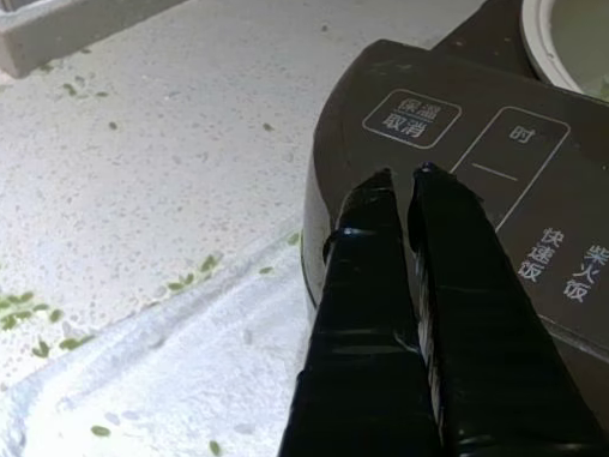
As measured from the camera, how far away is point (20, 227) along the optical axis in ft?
1.553

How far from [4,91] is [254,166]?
215mm

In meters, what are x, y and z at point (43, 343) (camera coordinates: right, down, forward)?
(-0.134, 0.060, 0.405)

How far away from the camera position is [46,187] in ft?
1.638

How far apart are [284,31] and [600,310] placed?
51.6 centimetres

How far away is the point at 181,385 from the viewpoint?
37.2 cm

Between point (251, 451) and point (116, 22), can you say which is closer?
point (251, 451)

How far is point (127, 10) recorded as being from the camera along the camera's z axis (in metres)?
0.641

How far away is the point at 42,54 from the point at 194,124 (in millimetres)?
152

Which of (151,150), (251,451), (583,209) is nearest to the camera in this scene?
(583,209)

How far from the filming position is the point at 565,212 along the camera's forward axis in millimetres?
170

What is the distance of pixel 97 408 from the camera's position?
0.366 m

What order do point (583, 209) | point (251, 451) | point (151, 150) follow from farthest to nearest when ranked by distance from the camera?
point (151, 150), point (251, 451), point (583, 209)

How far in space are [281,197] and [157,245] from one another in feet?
0.265

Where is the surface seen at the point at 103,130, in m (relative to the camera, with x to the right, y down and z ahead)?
(-0.138, -0.067, 0.543)

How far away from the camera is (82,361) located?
1.267 feet

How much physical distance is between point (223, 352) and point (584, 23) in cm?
23.0

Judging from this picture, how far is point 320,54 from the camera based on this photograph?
0.603 m

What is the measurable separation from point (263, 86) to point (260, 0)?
0.455 feet

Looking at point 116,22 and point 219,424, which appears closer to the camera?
point 219,424

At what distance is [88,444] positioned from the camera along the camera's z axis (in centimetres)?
35.2

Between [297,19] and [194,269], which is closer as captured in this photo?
[194,269]

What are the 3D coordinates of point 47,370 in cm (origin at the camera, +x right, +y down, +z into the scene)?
(-12.5, 7.0, 38.5)
